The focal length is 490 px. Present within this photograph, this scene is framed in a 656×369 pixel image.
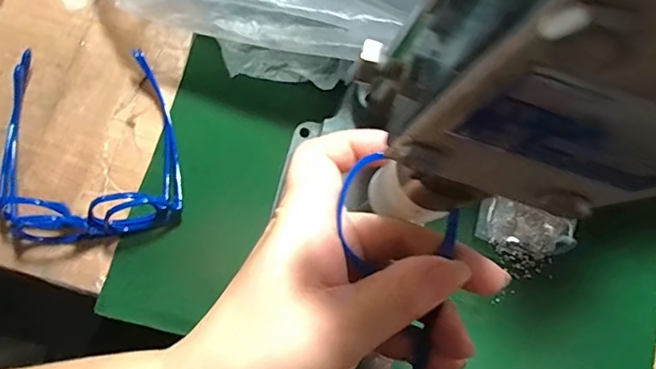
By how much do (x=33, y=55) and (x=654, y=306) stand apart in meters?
0.538

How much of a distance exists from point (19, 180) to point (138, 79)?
12.0cm

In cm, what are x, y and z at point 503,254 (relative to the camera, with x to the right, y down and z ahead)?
(13.7, 5.5, 40.0)

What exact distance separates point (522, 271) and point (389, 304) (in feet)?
0.879

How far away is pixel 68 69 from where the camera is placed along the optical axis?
0.386 meters

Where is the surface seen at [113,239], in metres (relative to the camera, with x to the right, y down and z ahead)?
(-0.167, 0.042, 0.367)

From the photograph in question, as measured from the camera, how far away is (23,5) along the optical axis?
386 mm

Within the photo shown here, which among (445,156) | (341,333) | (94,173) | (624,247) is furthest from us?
(624,247)

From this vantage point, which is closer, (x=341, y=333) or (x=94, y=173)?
(x=341, y=333)

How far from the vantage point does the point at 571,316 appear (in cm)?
40.2

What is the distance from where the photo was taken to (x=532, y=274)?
401mm

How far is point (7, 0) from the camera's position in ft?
1.269

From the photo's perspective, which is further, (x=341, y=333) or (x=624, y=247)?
(x=624, y=247)

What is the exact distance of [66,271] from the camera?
0.358 meters

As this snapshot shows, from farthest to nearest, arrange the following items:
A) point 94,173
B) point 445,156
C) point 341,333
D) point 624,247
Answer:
point 624,247
point 94,173
point 341,333
point 445,156

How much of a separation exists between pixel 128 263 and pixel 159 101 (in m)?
0.131

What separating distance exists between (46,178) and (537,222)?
1.278 feet

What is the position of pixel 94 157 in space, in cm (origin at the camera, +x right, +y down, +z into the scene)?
(-18.7, -2.1, 37.5)

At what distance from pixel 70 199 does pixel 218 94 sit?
0.142m

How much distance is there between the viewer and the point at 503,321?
1.291 ft

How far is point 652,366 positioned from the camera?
40.1 centimetres

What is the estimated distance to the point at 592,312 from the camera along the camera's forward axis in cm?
40.4
